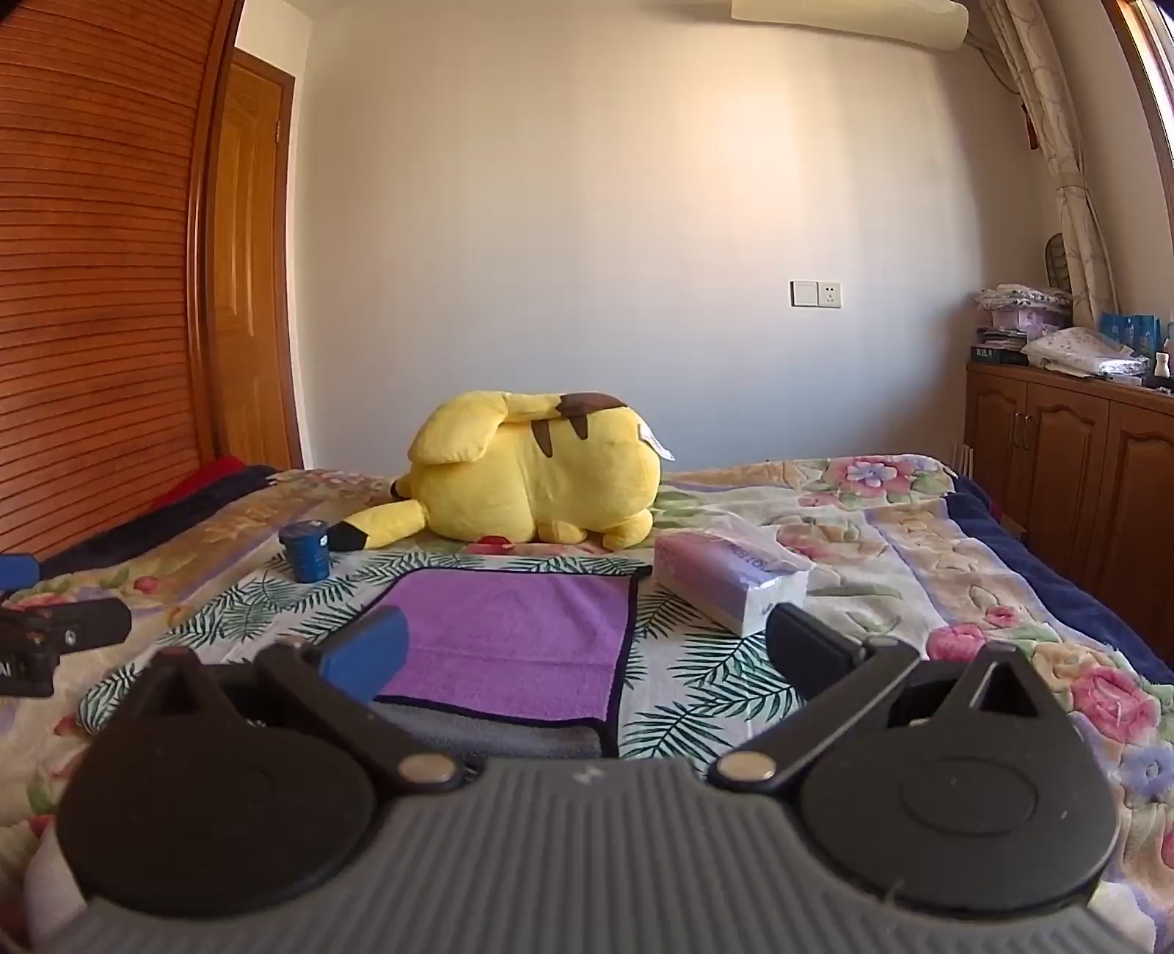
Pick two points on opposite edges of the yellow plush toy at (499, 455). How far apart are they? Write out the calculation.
Actual size ≈ 21.7 cm
Opposite edges: (499, 392), (500, 536)
Size in the image = √((500 − 499)² + (536 − 392)²) = 144 px
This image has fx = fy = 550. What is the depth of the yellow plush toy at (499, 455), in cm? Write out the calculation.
Distance = focal length × actual size ÷ size in the image = 550 × 21.7 ÷ 144 = 82.9 cm
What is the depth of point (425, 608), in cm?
54.9
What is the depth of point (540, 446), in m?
0.793
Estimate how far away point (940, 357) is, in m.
1.550
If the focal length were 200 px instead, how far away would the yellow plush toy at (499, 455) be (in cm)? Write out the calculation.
Distance = focal length × actual size ÷ size in the image = 200 × 21.7 ÷ 144 = 30.1 cm
